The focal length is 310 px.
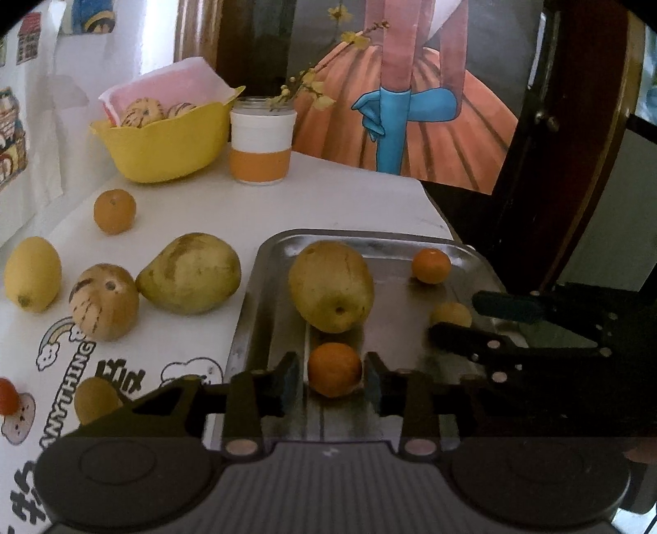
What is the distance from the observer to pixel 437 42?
1.609ft

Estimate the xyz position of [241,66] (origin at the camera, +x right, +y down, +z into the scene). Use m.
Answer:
(-0.185, -0.455, 0.495)

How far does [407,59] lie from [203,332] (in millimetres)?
682

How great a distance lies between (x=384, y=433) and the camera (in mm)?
147

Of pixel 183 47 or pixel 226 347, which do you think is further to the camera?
pixel 183 47

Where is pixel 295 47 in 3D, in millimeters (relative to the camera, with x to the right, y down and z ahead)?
(-76, -515, 508)

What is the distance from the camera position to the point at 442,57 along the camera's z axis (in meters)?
0.515

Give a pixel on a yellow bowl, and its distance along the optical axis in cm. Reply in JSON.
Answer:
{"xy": [164, 144], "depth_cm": 28.0}

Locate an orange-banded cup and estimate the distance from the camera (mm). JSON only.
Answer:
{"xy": [262, 144], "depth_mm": 324}

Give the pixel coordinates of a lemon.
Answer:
(33, 273)

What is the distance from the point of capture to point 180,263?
0.163 m

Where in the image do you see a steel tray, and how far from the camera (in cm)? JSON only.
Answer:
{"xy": [370, 240], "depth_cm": 26.5}

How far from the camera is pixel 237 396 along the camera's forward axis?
3.20 inches

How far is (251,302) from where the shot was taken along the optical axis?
19.6cm

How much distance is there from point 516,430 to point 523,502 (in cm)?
2.3

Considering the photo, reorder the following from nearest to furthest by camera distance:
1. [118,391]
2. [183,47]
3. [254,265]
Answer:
[118,391], [254,265], [183,47]

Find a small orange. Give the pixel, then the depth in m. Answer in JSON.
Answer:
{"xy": [431, 266], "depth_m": 0.231}

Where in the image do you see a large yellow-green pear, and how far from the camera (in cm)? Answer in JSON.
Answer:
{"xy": [331, 286], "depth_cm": 17.0}

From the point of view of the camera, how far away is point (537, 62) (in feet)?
1.589

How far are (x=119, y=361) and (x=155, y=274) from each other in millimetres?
61

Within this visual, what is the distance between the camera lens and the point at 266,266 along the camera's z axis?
0.741 feet

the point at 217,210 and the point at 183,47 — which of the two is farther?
the point at 183,47

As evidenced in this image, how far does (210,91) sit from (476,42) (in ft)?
2.011
